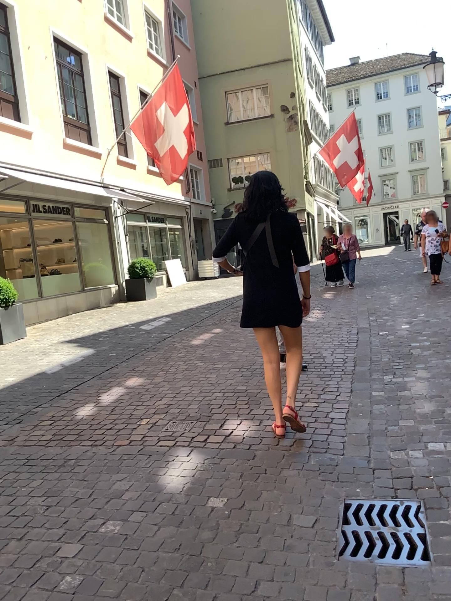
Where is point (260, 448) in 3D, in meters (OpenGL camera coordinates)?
(0.22, -0.94, -3.16)

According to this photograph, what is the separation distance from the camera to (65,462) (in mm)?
3180

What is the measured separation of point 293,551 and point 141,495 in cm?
92

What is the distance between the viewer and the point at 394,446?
3037 millimetres

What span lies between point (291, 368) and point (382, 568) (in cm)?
148

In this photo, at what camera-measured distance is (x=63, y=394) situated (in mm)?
4875

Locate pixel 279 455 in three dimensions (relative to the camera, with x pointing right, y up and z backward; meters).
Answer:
(0.32, -0.95, -3.04)

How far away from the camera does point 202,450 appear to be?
3184mm

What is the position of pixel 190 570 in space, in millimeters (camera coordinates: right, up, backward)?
(-146, -1095, -2021)

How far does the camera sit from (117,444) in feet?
11.2

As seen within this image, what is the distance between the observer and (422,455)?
2.86 meters

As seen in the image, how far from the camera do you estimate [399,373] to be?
174 inches

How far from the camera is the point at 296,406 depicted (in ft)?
12.8

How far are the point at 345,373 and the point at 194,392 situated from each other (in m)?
1.40

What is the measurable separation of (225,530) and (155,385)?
267 centimetres

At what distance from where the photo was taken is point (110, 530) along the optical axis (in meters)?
2.35

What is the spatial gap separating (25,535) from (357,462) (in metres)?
1.78
